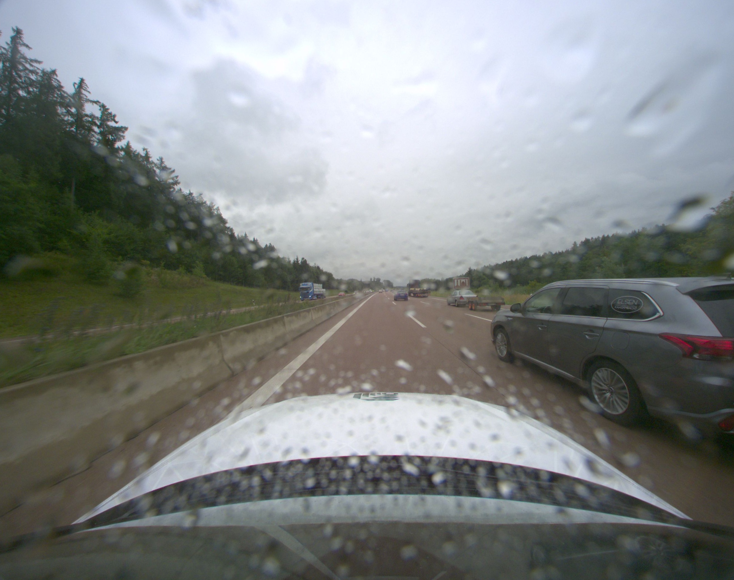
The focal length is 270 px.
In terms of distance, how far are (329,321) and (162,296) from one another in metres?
35.0

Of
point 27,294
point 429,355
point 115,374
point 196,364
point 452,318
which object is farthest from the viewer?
point 27,294

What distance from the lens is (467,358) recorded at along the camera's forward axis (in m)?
5.97

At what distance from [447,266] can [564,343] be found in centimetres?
4922

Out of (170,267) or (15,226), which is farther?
(170,267)

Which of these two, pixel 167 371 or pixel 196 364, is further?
pixel 196 364

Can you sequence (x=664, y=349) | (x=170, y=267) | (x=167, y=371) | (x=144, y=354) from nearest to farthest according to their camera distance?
(x=664, y=349) → (x=144, y=354) → (x=167, y=371) → (x=170, y=267)

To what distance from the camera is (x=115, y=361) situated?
10.1 feet

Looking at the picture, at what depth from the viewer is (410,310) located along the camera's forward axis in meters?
19.9

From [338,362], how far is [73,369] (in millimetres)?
3903

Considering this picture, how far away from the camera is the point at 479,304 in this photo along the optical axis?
18.2 meters

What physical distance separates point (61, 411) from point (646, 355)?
18.1 feet

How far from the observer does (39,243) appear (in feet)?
84.1

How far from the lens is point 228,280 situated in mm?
68981

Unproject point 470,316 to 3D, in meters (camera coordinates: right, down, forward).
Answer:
(5.39, 1.53, 15.00)

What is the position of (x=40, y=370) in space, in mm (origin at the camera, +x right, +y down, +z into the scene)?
(-3030, 738, 2511)

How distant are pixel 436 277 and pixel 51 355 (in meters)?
51.6

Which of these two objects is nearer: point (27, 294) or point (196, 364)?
point (196, 364)

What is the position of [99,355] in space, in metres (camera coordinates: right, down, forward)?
(-2.99, 0.73, 3.01)

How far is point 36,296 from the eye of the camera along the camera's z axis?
2412 cm

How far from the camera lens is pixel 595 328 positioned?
3.36 m

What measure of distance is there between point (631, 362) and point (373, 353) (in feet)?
15.7

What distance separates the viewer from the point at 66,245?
3181 centimetres
